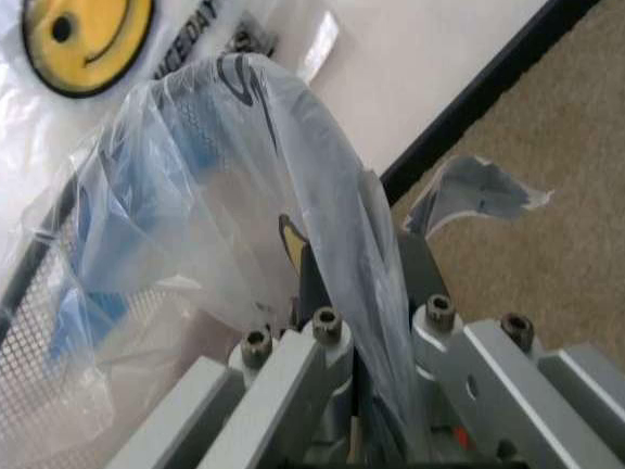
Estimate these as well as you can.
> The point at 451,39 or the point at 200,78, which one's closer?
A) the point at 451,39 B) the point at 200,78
B)
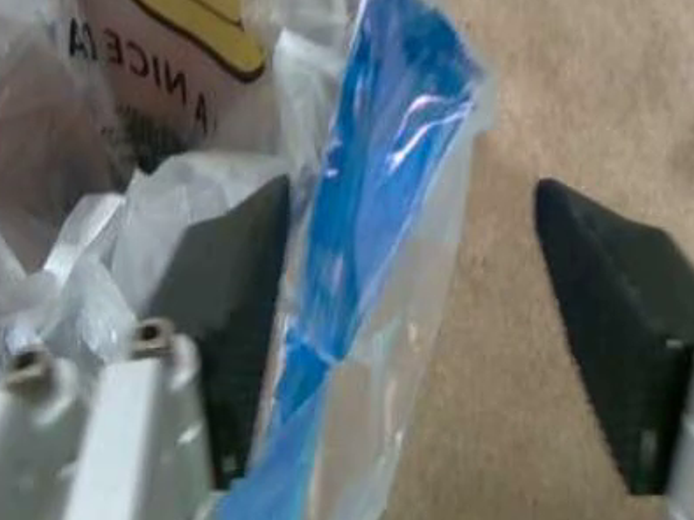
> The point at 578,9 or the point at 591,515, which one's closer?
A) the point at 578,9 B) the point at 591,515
B)
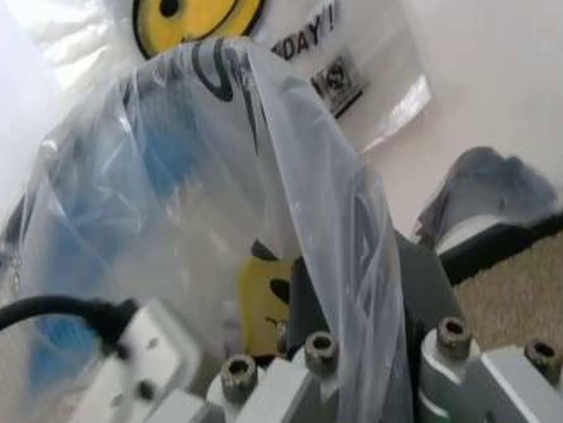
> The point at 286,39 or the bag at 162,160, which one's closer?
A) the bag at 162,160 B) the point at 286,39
A)
